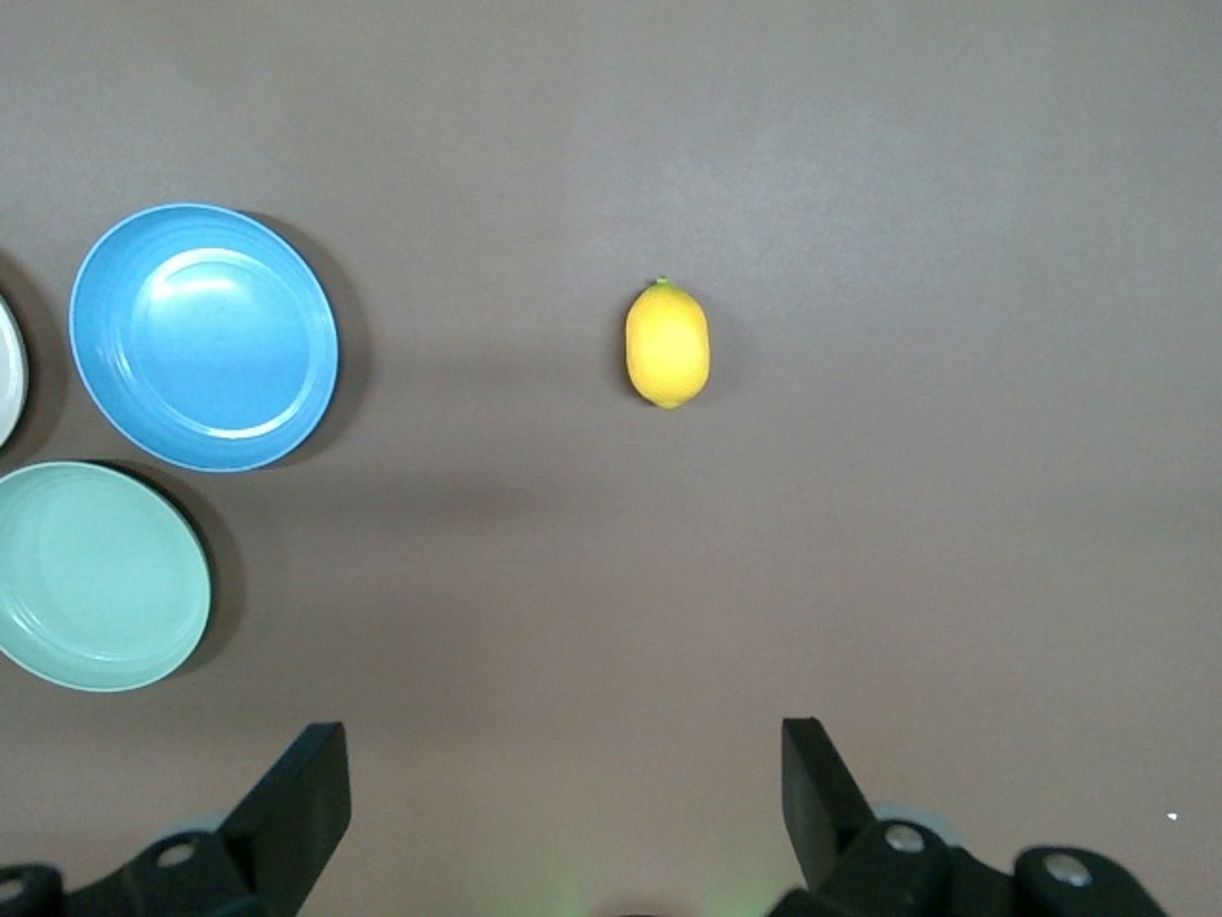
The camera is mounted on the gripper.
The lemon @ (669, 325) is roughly 2.2in across.
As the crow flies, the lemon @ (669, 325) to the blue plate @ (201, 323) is 14.0in.
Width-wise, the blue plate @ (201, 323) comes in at 7.7in.
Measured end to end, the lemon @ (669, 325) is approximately 3.5in.
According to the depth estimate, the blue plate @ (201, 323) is 21.9in from the camera.
